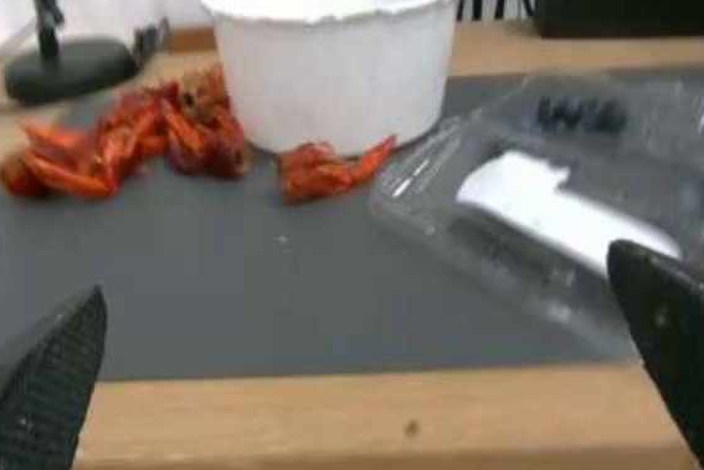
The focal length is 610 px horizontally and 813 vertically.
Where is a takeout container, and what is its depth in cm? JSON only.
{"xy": [338, 46], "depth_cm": 43.0}
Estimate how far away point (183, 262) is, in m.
0.37
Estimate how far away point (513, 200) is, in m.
0.35
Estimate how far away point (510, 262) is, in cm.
32.8
